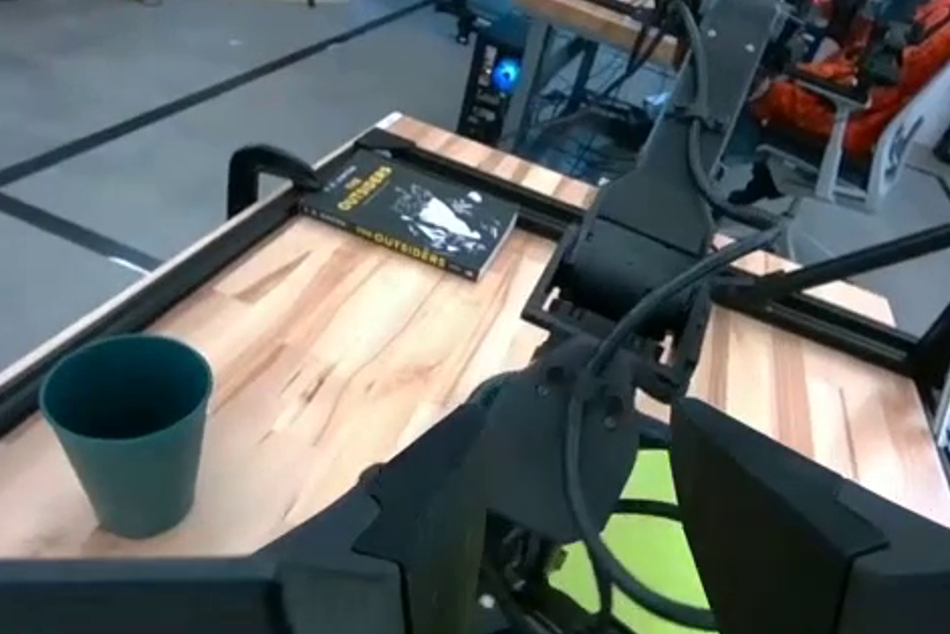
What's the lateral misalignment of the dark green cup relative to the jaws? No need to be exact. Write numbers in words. Twenty-four centimetres left
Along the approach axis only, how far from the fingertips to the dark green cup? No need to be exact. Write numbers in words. Twenty-five centimetres
